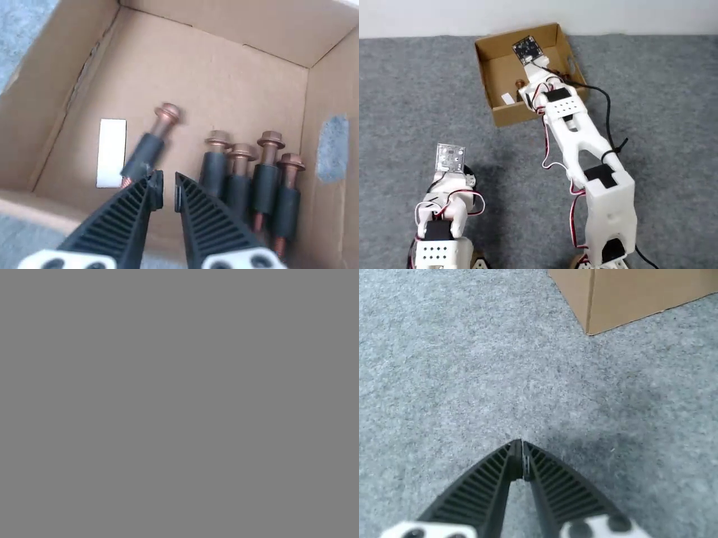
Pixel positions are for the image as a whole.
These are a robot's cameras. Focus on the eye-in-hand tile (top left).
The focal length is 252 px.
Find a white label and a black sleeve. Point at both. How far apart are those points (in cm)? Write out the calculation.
White label: at (110, 151), depth ~ 18.4 cm
Black sleeve: at (147, 149), depth ~ 17.8 cm
Offset across the image ~ 2.7 cm
Depth offset = 18.4 - 17.8 = 0.6 cm
Straight-line distance = sqrt(offset across the image**2 + depth offset**2) = sqrt(2.7**2 + 0.6**2) = 2.8 cm
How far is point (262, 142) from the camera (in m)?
0.196
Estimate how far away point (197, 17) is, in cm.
22.0
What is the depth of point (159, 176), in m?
0.123
